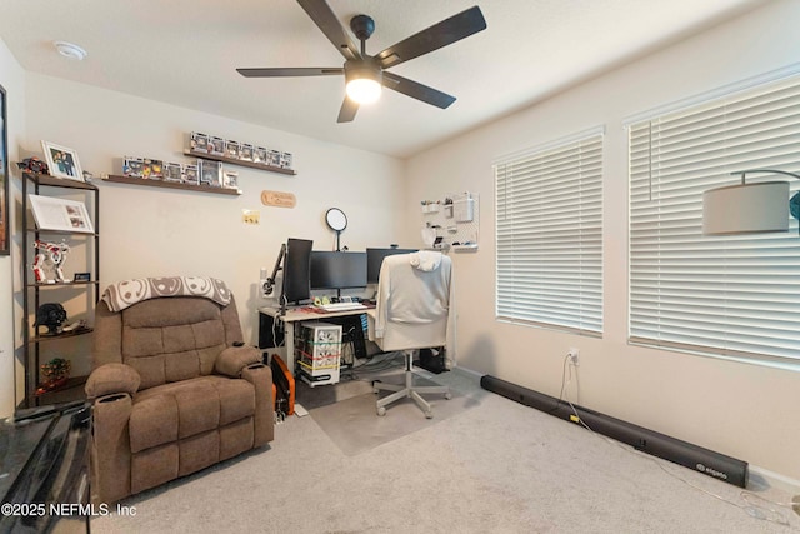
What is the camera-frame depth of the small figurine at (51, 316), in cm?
217.0
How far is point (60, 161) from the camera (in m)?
2.230
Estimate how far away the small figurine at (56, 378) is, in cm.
225.6
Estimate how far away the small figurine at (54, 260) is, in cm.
220.1
